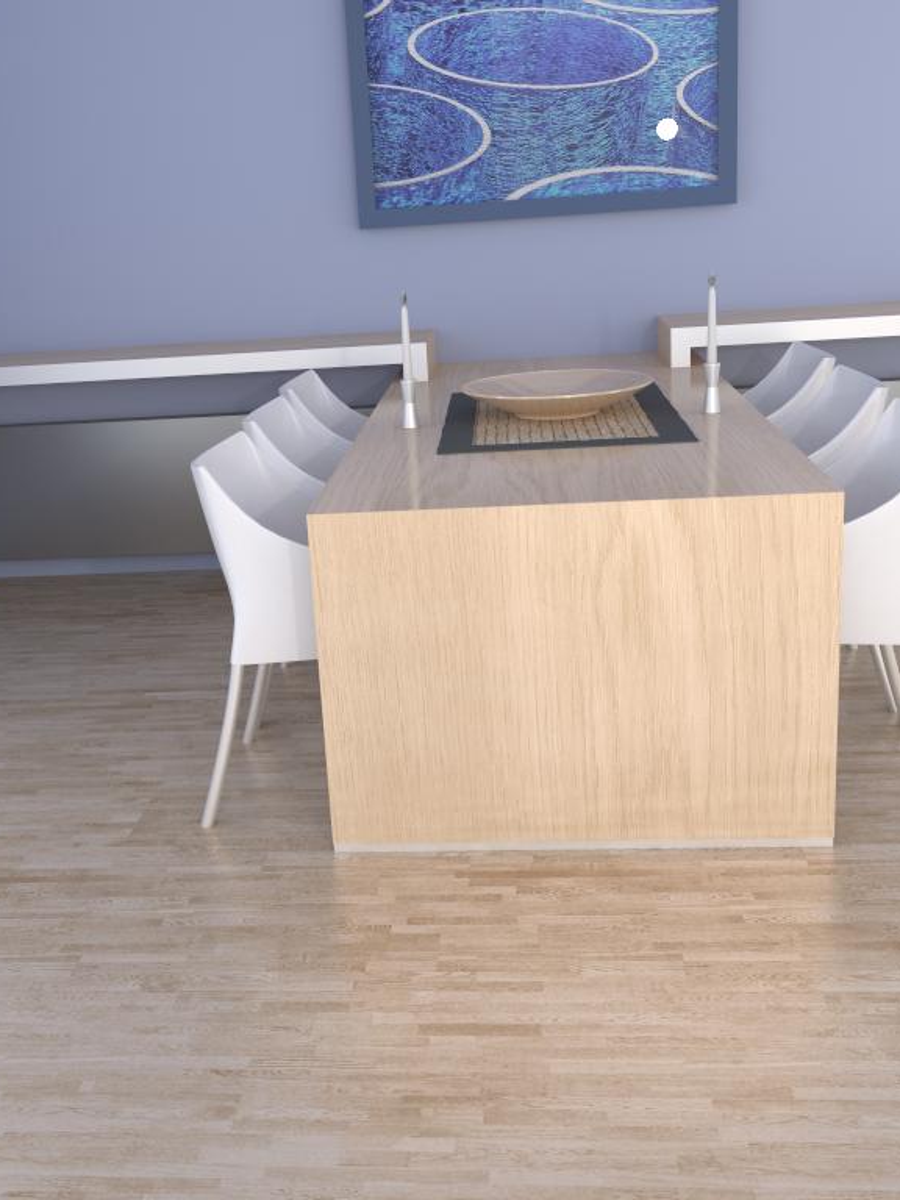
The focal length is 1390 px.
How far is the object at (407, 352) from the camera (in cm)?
353.6
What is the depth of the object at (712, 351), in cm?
344.0
